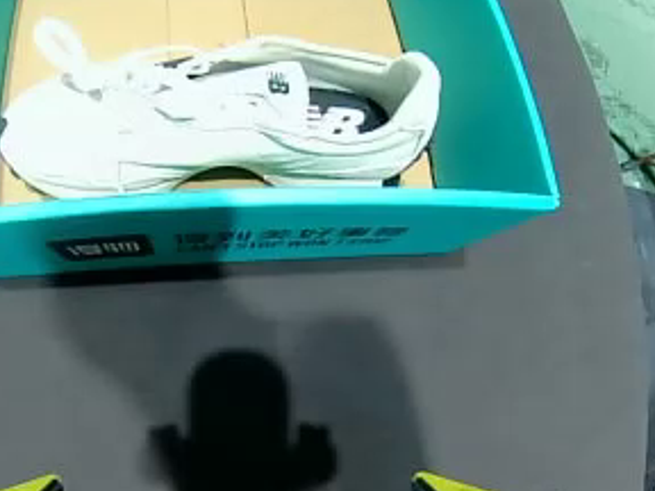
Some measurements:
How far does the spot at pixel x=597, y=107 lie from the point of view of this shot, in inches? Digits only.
19.8
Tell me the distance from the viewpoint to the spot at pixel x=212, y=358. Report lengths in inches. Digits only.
12.8
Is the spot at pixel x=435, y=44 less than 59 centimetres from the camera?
yes
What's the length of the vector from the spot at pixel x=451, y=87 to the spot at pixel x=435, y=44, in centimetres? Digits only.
4.5
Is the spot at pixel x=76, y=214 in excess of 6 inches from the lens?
yes
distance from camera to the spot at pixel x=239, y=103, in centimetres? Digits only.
25.3
